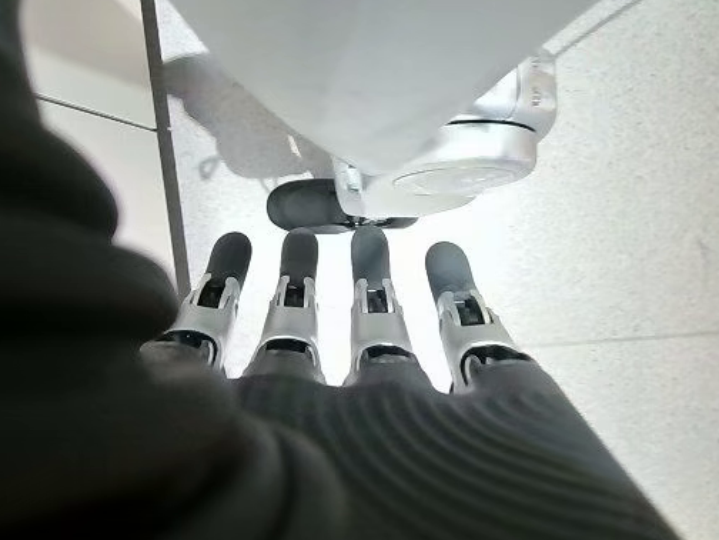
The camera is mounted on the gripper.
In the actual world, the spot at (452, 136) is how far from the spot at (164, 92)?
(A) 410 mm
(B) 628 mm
(A) 410 mm
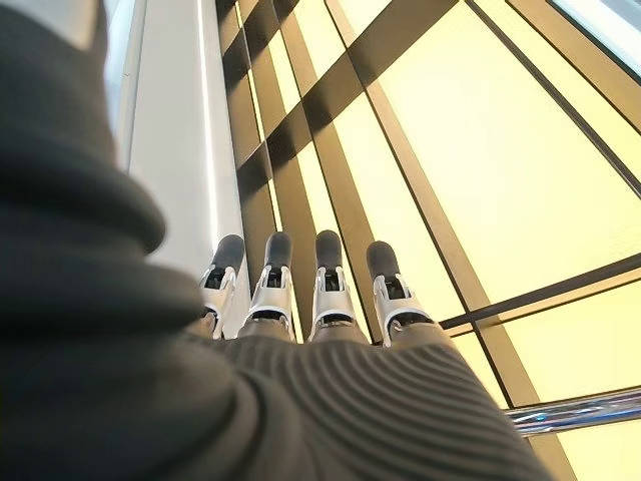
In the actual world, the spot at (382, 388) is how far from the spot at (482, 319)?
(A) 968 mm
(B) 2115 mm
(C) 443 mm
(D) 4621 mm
(C) 443 mm
